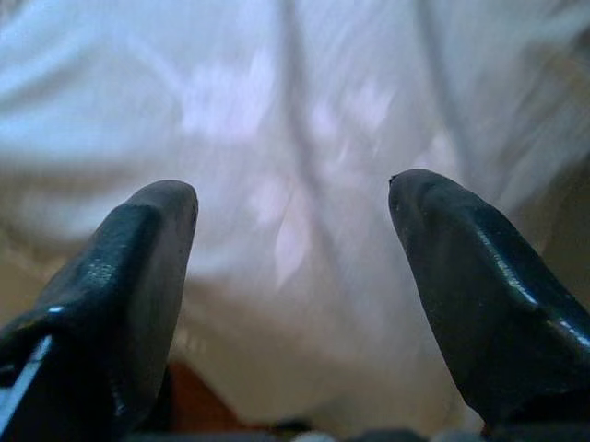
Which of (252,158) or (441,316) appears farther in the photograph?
(252,158)

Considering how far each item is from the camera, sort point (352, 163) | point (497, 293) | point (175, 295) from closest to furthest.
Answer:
point (497, 293) → point (175, 295) → point (352, 163)

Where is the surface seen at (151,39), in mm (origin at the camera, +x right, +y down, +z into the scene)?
(-77, -98, 203)

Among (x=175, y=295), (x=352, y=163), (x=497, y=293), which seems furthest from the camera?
(x=352, y=163)

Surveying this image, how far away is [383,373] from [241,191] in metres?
0.126

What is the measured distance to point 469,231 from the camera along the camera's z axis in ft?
0.219

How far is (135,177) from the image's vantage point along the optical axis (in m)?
0.198

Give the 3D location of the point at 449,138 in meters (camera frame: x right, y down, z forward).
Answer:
(0.080, -0.039, 0.185)

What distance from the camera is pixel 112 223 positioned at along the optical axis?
0.222 ft

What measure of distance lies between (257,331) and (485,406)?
160 mm

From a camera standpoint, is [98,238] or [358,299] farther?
[358,299]

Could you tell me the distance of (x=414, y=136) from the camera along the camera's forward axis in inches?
7.34

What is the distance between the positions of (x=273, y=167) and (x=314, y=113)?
0.035 metres

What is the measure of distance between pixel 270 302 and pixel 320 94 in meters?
0.114

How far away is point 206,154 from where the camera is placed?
0.194 metres

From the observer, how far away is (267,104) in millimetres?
195

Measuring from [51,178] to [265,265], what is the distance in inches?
5.07

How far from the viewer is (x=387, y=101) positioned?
0.188 meters

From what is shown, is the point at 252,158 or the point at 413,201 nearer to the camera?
the point at 413,201

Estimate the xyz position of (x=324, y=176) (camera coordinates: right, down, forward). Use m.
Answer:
(0.017, -0.021, 0.191)

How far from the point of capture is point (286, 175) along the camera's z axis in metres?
0.192

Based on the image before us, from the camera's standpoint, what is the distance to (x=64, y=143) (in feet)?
0.654

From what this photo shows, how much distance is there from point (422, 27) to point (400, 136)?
57 millimetres
